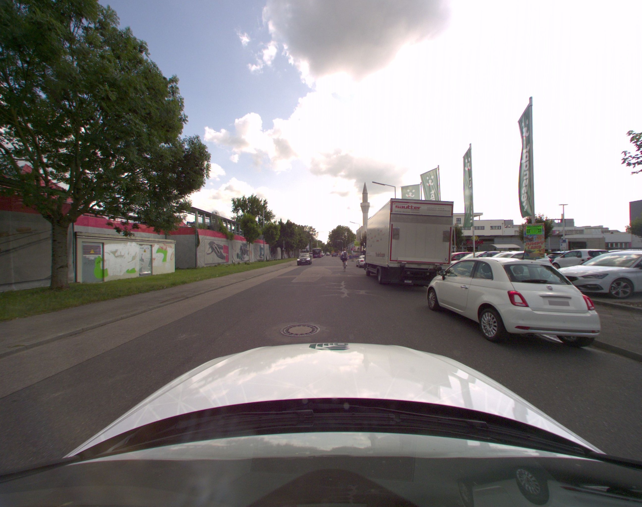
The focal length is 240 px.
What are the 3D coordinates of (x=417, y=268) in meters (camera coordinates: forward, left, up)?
(11.00, -4.22, -0.75)

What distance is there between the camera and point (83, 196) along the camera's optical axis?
9.48 meters

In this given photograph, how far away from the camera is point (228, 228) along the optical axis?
34482 millimetres

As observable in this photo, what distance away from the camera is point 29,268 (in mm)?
10548

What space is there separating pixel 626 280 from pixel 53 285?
22.5 meters

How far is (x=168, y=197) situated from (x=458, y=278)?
43.2 ft

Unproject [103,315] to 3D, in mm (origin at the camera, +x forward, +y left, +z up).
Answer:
(6680, 6184, -1730)

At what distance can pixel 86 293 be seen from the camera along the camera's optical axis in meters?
9.03

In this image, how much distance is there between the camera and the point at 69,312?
6897 mm

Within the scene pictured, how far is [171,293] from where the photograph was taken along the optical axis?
1038 centimetres

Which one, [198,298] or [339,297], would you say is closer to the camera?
[339,297]

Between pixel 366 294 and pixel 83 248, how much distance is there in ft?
50.3

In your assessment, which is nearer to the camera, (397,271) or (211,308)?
(211,308)

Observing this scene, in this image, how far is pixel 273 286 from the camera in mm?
11199

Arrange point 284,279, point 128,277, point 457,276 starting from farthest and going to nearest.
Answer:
1. point 128,277
2. point 284,279
3. point 457,276

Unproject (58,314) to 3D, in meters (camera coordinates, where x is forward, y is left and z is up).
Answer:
(6.62, 7.37, -1.70)

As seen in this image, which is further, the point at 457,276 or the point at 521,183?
the point at 521,183

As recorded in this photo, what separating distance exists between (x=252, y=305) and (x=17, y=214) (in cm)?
1155

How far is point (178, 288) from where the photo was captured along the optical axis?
458 inches

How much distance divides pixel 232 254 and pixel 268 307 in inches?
1099

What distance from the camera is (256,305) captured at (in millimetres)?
7052

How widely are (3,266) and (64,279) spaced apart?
2.90 m

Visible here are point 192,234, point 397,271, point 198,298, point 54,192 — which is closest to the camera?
point 54,192
